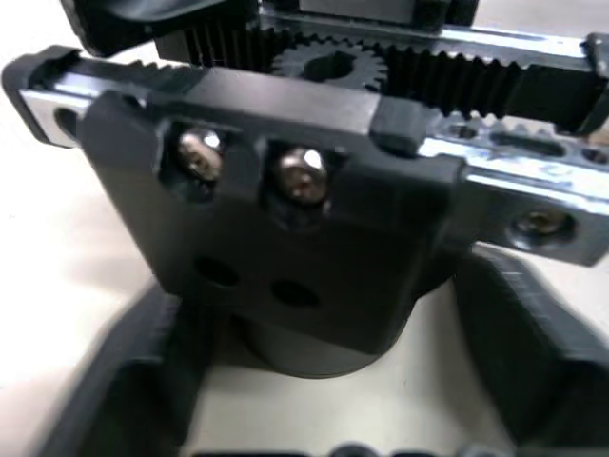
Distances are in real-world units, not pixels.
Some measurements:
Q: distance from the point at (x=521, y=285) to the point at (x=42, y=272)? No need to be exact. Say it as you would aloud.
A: Eleven centimetres
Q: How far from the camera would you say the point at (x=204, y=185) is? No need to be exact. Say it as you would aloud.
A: Five centimetres
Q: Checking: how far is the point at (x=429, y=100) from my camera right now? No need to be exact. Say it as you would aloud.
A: Seven centimetres
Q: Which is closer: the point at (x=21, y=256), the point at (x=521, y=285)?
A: The point at (x=521, y=285)
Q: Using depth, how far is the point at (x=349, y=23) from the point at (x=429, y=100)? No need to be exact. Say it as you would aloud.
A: Two centimetres
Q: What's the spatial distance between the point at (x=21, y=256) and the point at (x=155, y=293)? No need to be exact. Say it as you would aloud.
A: Six centimetres
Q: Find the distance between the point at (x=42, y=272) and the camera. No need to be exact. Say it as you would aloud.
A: Ten centimetres
